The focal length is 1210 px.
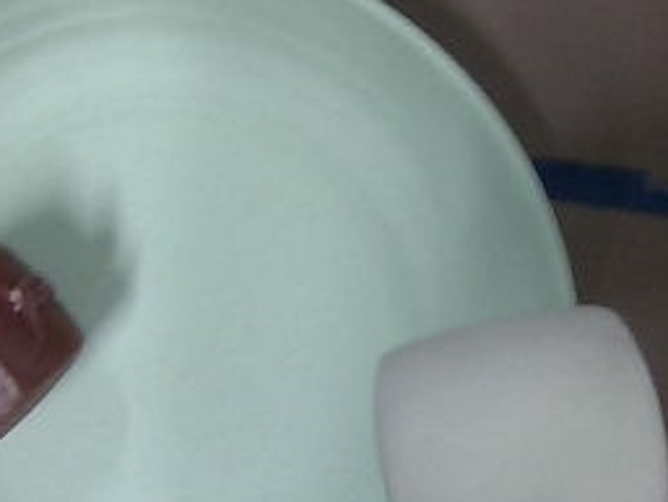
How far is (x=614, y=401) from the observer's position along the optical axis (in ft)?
0.531

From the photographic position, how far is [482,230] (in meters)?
0.277

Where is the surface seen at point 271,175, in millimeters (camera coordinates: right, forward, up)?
(-15, 289, 18)

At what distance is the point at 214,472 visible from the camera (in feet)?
1.004

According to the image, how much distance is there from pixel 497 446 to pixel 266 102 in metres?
0.147

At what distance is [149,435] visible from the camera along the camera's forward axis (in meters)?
0.306

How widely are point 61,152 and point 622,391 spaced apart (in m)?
0.171

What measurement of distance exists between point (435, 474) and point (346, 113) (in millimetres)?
139

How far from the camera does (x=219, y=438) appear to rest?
0.304m

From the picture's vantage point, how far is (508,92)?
0.926 ft

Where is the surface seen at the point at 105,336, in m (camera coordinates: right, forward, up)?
(-0.056, 0.302, -0.021)

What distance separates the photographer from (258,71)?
0.924ft

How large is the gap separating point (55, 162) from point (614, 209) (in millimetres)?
134

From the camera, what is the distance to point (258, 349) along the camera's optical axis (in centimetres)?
29.9

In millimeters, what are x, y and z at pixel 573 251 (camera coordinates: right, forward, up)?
(58, 289, 0)

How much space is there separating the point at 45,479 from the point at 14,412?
0.162 feet

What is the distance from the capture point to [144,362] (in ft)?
0.991
